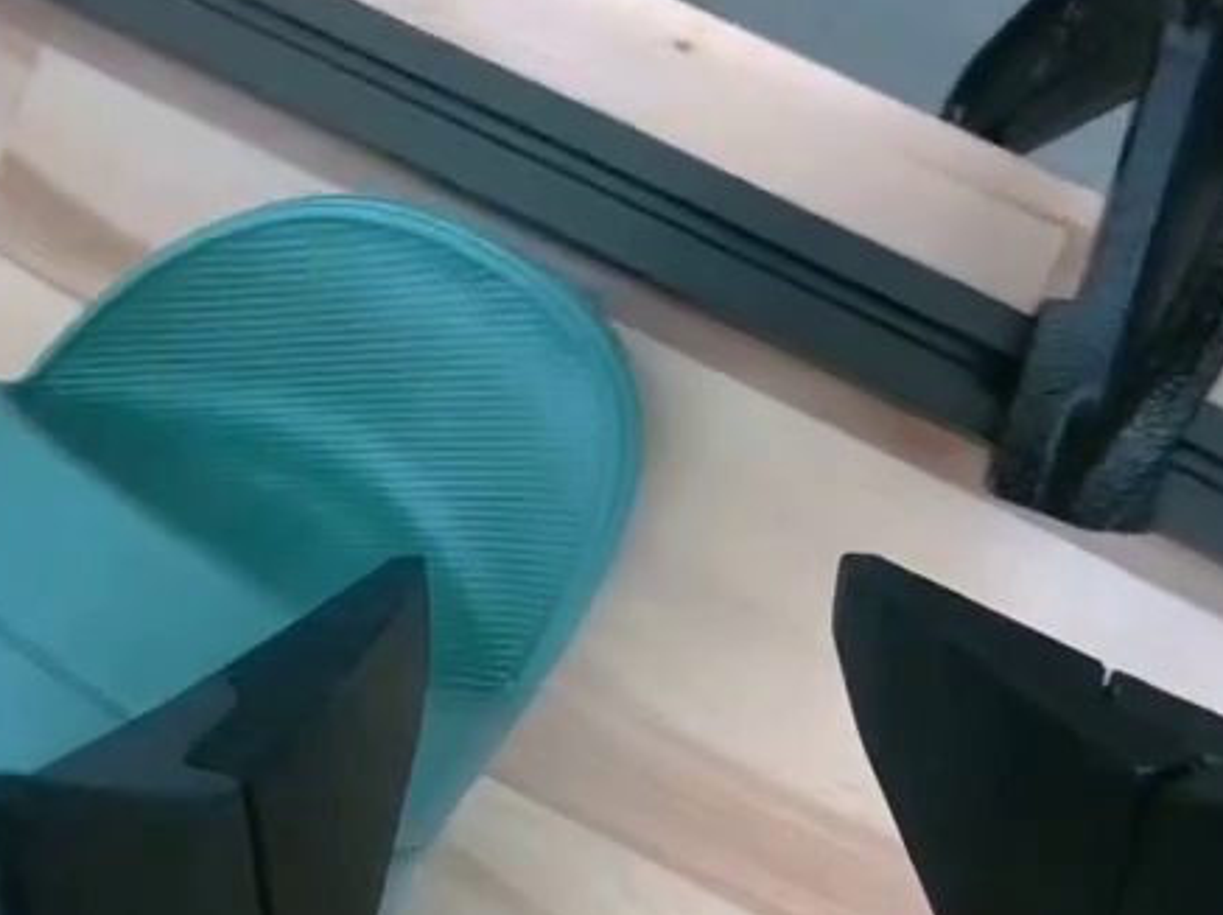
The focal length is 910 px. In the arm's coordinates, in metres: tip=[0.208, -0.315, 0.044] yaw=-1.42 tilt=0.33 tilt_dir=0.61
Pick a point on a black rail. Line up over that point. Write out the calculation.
Black rail: at (575, 191)
Spot straight below the gripper: (650, 519)
Error right in the picture ≈ -0.013 m
Error up in the picture ≈ 0.056 m
Picture right, in the arm's axes = (cos(yaw), sin(yaw)) = (cos(-1.42), sin(-1.42)) = (0.150, -0.989)
Picture up, in the arm's axes = (-sin(yaw), cos(yaw)) = (0.989, 0.150)
Move = error right × picture right + error up × picture up = -0.013 × (0.150, -0.989) + 0.056 × (0.989, 0.150) = (0.053, 0.021) m
Target = tip + move = (0.208, -0.315) + (0.053, 0.021) = (0.261, -0.294) m
Distance to move = √(0.053² + 0.021²) = 0.057 m
Already lined up (within 0.02 m)? 0.057 ≥ 0.02, so no
